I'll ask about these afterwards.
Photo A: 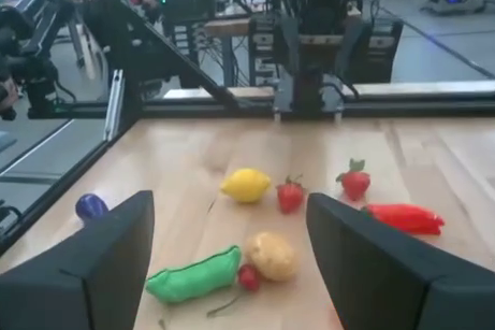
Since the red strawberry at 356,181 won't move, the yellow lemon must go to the right in the image to meet it.
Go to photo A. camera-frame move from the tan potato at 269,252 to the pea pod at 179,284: 8 centimeters left, 3 centimeters down and 1 centimeter back
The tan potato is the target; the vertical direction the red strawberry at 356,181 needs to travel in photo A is down.
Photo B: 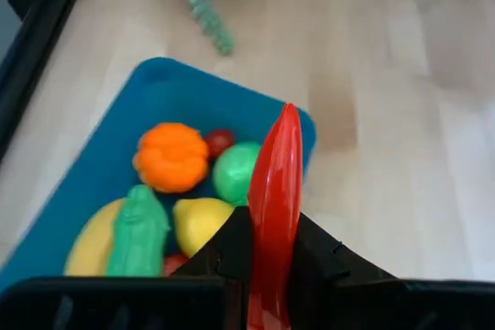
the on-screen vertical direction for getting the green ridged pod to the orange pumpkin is up
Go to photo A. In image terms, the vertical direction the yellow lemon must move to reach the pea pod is down.
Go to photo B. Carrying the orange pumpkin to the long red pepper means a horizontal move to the right in the frame.
